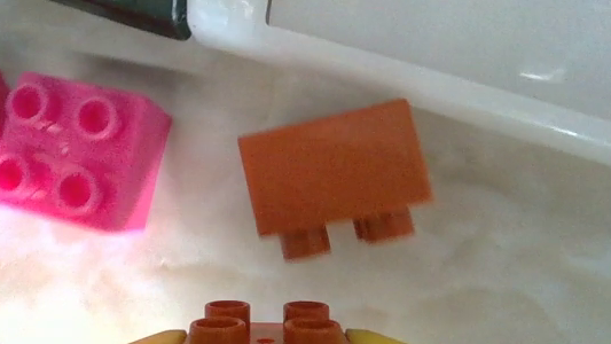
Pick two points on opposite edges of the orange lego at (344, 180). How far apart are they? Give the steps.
Real size ≈ 3.1 cm
Edges: (252, 203), (423, 162)
Apparent size = √((423 - 252)² + (203 - 162)²) = 176 px
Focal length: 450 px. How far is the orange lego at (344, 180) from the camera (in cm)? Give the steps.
Depth = focal length × real size / apparent size = 450 × 3.1 / 176 = 7.9 cm
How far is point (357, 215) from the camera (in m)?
0.079
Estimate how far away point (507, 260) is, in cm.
10.5
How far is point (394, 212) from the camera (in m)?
0.079
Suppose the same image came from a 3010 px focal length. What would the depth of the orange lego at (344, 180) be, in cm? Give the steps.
Depth = focal length × real size / apparent size = 3010 × 3.1 / 176 = 53.0 cm
